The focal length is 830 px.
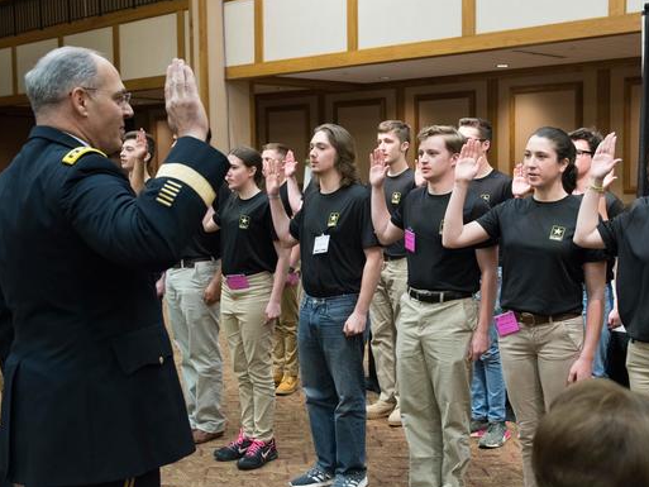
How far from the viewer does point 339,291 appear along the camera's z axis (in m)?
3.48

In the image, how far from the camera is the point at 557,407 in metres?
1.03

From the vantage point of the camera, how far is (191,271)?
170 inches

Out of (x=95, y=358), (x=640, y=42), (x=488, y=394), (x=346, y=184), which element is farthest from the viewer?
(x=640, y=42)

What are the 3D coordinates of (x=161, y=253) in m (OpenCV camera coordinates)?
(-0.29, 0.02, 1.48)

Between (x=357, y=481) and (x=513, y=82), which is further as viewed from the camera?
(x=513, y=82)

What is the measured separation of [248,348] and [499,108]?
20.3 feet

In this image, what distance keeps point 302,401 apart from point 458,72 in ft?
17.7

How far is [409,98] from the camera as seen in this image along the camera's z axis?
10259 millimetres

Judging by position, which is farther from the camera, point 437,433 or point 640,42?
point 640,42

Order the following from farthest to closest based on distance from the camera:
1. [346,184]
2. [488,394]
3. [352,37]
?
1. [352,37]
2. [488,394]
3. [346,184]

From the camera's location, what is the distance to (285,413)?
4957mm

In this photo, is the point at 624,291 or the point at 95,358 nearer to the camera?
the point at 95,358

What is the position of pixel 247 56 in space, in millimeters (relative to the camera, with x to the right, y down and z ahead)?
(-867, -2106, 9374)

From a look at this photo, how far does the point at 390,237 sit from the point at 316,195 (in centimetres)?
40

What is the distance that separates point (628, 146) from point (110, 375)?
7.78 metres

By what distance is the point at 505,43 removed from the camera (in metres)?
7.19

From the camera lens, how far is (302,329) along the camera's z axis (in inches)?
141

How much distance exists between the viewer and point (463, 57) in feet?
26.2

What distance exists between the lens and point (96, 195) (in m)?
1.52

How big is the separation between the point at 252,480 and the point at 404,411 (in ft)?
3.08

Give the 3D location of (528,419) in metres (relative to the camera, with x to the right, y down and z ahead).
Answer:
(0.75, 0.65, 3.05)

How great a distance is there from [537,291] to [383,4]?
5673 mm
